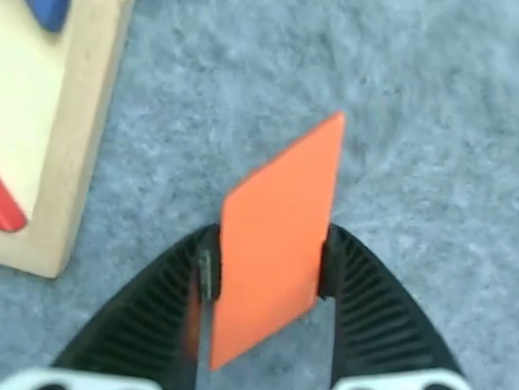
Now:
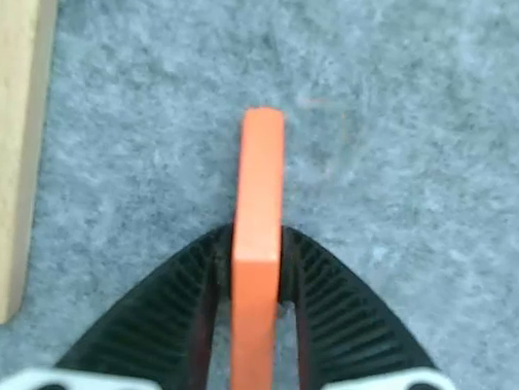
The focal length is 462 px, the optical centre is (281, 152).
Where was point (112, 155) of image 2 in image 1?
[171, 130]
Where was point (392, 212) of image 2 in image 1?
[423, 205]
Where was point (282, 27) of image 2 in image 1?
[338, 28]
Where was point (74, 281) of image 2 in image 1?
[120, 245]
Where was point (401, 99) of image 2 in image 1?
[439, 101]
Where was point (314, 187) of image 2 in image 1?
[353, 177]
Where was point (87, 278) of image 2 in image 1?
[133, 243]
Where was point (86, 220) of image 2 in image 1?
[140, 189]
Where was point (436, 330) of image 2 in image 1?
[451, 319]
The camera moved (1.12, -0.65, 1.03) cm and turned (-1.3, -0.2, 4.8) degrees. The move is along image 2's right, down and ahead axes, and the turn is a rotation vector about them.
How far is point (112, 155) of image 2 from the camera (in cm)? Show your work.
Same point in image 1: (171, 130)
Lens distortion: small
Corrected for the turn = (171, 130) rotated by (1.3, 0.2, -4.8) degrees = (171, 129)
Parallax in x = 171 - 112 = 59 px
Pixels from centre = 171 - 281 = -110 px
Depth = (focal length * move right - pixels from centre * move ahead) / parallax = (462 * 1.12 - (-110) * 1.03) / 59 = (517.44 - (-113.3)) / 59 = 630.74 / 59 = 10.7 cm
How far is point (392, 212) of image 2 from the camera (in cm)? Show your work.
Same point in image 1: (423, 205)
Lens distortion: small
Corrected for the turn = (423, 205) rotated by (1.3, 0.2, -4.8) degrees = (428, 182)
Parallax in x = 428 - 392 = 36 px
Pixels from centre = 428 - 281 = 147 px
Depth = (focal length * move right - pixels from centre * move ahead) / parallax = (462 * 1.12 - 147 * 1.03) / 36 = (517.44 - 151.41) / 36 = 366.03 / 36 = 10.2 cm
